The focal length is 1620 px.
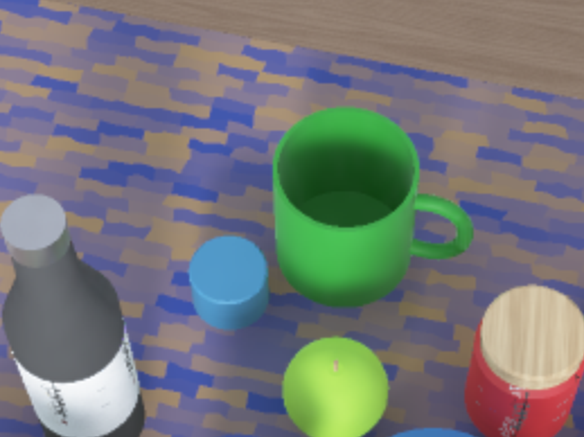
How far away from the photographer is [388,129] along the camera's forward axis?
0.958 m

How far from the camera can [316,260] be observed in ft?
3.131

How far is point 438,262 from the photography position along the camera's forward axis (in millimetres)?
1015

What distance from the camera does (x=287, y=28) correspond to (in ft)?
7.494

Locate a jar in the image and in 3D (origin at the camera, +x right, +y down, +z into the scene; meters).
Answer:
(526, 366), at (0.127, 0.080, 0.872)

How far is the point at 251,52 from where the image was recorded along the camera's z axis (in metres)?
1.098

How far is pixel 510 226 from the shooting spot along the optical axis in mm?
1028

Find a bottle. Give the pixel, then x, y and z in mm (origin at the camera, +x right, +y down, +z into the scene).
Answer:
[68, 339], at (-111, 61, 821)

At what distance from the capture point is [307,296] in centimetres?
100.1

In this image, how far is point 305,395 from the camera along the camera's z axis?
0.917 m
